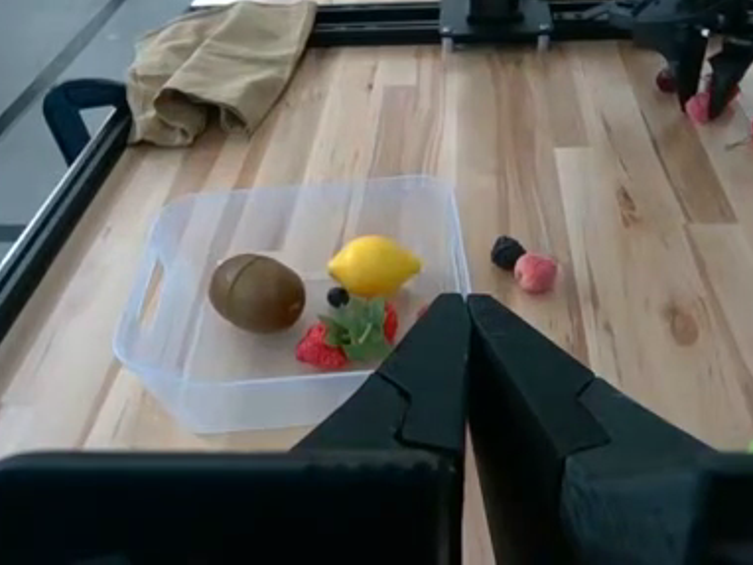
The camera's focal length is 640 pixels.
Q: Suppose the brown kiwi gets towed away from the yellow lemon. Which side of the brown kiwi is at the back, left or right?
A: right
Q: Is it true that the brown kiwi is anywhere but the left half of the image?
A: no
